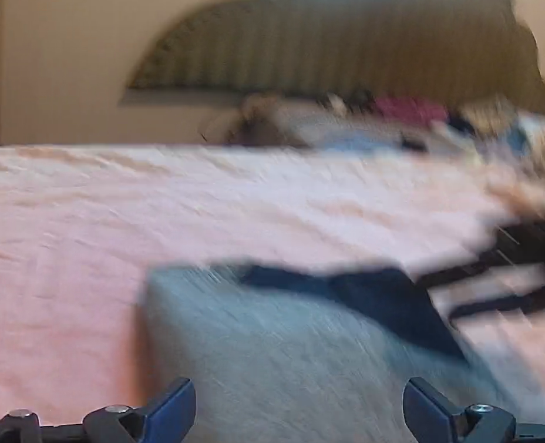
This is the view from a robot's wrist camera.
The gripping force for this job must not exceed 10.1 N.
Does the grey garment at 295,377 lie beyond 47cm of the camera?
no
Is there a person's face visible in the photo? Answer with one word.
No
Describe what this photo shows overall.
A gripper is positioned over a bed with a pale pink cover, with a grey and dark blue piece of cloth in front of it. Another dark, blurry mechanical part reaches in from the right. In the background there is a heap of mixed fabric items near a curved headboard against a beige wall.
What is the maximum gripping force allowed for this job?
The maximum gripping force allowed is 10.1 N.
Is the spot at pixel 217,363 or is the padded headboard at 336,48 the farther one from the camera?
the padded headboard at 336,48
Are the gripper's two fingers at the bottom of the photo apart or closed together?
Apart
